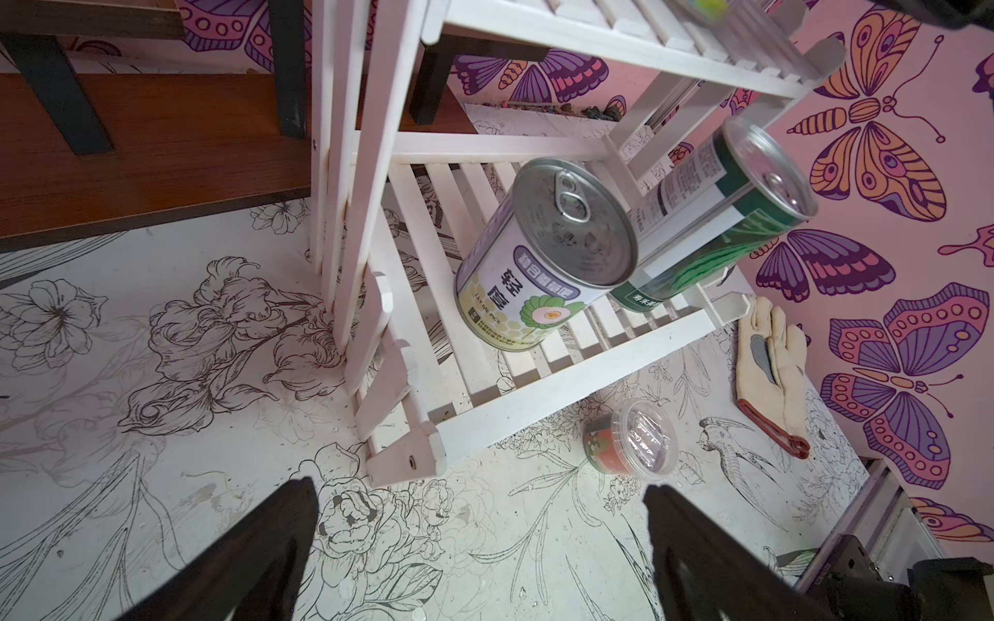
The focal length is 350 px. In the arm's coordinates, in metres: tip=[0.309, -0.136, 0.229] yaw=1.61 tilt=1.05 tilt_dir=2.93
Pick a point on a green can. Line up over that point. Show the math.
Green can: pixel (736, 195)
Spot straight below the gripper: (373, 514)
Error right in the image ≈ 0.148 m
Error up in the image ≈ 0.144 m
Image right, in the arm's axes = (cos(yaw), sin(yaw)) = (cos(1.61), sin(1.61)) = (-0.039, 0.999)
Image up, in the arm's axes = (-sin(yaw), cos(yaw)) = (-0.999, -0.039)
Move = error right × image right + error up × image up = 0.148 × (-0.039, 0.999) + 0.144 × (-0.999, -0.039) = (-0.150, 0.142) m
Target = tip + move = (0.309, -0.136) + (-0.150, 0.142) = (0.159, 0.006) m
Length of the move = √((-0.150)² + 0.142²) = 0.207 m
Lined up to begin with (within 0.02 m)? 0.207 ≥ 0.02, so no
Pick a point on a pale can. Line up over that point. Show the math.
Pale can: pixel (557, 247)
Spot straight below the gripper: (373, 514)
Error right in the image ≈ 0.041 m
Error up in the image ≈ 0.099 m
Image right, in the arm's axes = (cos(yaw), sin(yaw)) = (cos(1.61), sin(1.61)) = (-0.039, 0.999)
Image up, in the arm's axes = (-sin(yaw), cos(yaw)) = (-0.999, -0.039)
Move = error right × image right + error up × image up = 0.041 × (-0.039, 0.999) + 0.099 × (-0.999, -0.039) = (-0.101, 0.037) m
Target = tip + move = (0.309, -0.136) + (-0.101, 0.037) = (0.208, -0.099) m
Length of the move = √((-0.101)² + 0.037²) = 0.108 m
Lined up to begin with (within 0.02 m)? 0.108 ≥ 0.02, so no
